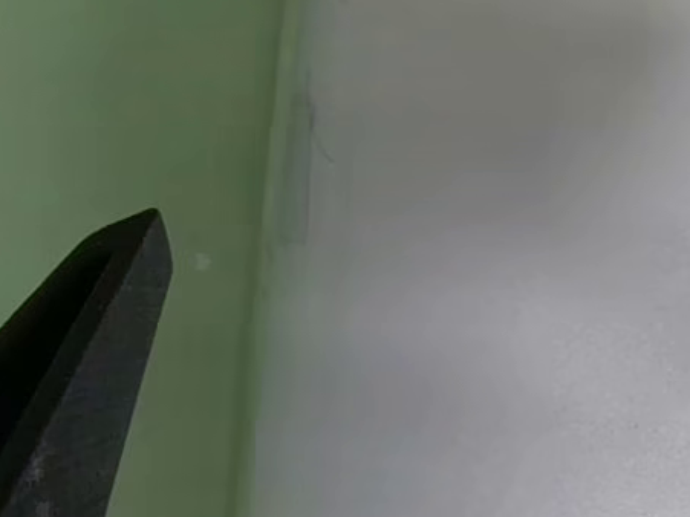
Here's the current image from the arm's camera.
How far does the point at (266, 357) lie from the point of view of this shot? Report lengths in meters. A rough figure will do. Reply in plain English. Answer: The point at (266, 357) has a depth from the camera of 0.22 meters.
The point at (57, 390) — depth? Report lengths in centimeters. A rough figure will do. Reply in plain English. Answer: The point at (57, 390) lies at roughly 10 centimeters from the camera.
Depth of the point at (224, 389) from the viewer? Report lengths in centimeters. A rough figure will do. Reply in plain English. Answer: The range from the camera to the point at (224, 389) is 22 centimeters.
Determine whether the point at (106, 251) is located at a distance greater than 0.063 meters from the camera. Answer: Yes
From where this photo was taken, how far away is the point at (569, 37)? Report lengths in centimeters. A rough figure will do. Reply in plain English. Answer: The point at (569, 37) appears at a camera distance of 21 centimeters.
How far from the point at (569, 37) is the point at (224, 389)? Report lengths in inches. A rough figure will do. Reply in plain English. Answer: Straight-line distance, the point at (224, 389) to the point at (569, 37): 4 inches.
